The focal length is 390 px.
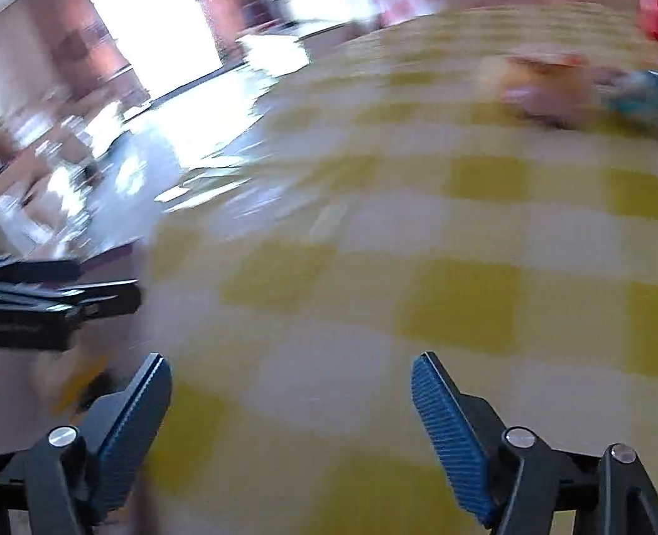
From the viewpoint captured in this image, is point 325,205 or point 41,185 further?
point 41,185

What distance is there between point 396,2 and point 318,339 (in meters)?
1.273

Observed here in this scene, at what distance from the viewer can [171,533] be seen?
0.136 m

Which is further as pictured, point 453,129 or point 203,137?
point 203,137

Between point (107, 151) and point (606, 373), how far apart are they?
4.315 m

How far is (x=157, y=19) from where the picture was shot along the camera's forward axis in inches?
150.91

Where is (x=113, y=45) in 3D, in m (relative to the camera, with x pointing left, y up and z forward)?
(2.683, 2.855, 3.781)

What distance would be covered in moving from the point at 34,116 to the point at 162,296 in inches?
173.45

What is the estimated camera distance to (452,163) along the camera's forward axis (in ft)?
0.929

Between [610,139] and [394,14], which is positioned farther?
[394,14]

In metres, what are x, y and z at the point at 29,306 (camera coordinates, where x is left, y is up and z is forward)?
(0.144, -0.020, 0.146)

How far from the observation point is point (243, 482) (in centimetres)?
15.0

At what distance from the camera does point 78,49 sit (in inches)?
141.86

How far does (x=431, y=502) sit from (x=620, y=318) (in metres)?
0.127

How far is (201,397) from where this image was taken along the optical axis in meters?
0.190

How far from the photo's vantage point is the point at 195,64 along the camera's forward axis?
14.264 feet

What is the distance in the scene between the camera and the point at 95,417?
75 mm

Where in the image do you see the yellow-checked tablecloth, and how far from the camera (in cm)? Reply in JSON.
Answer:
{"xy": [508, 282], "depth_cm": 19.1}
